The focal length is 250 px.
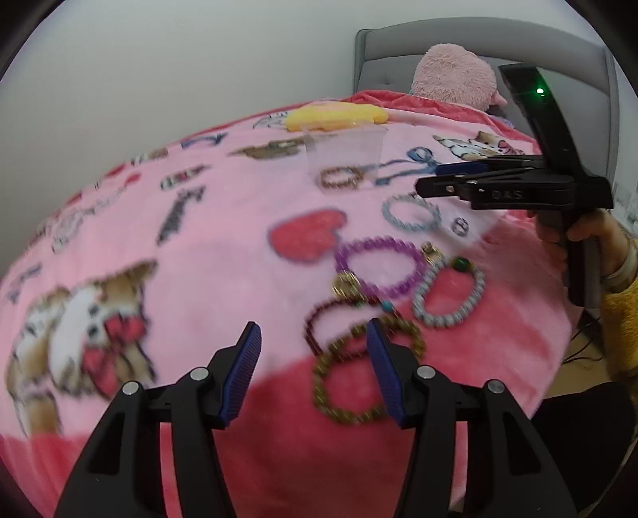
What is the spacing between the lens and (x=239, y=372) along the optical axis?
83mm

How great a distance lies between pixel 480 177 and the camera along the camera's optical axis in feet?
0.46

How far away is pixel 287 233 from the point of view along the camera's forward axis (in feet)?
0.73

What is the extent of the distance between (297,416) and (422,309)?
0.11 m

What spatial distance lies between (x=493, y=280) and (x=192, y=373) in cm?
21.9

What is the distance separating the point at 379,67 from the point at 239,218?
4.908ft

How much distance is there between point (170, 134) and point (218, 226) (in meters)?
1.17

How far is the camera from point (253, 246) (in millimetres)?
212

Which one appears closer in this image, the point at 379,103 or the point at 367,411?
the point at 367,411

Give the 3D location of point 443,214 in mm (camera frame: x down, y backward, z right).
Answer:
(-58, -236, 138)

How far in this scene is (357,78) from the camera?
49.29 inches

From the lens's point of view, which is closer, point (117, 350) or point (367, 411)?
point (367, 411)

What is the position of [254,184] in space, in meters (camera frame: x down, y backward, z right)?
(-0.118, -0.325, -0.087)

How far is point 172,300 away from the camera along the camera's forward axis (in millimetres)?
171

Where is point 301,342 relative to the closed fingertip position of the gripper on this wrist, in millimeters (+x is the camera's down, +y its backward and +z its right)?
(12, -18, -9)

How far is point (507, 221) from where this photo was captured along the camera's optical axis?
236 mm

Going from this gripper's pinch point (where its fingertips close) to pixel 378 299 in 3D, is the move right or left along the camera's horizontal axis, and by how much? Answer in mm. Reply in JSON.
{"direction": "right", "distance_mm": 45}

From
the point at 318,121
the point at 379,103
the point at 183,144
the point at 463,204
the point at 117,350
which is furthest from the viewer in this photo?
the point at 379,103

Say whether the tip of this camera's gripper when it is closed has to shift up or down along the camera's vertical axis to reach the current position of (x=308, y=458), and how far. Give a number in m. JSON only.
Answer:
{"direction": "down", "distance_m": 0.062}

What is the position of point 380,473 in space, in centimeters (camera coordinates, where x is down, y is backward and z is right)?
(10.3, -8.7, 3.2)

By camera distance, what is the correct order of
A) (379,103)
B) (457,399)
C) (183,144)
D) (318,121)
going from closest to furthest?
(457,399)
(318,121)
(183,144)
(379,103)

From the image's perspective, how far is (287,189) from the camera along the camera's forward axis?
0.30 m

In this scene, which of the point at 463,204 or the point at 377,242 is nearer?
the point at 377,242

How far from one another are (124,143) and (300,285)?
1.36 metres

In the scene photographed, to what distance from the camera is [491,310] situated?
0.15 meters

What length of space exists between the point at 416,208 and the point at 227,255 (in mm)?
197

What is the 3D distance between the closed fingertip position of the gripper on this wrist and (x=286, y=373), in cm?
3.3
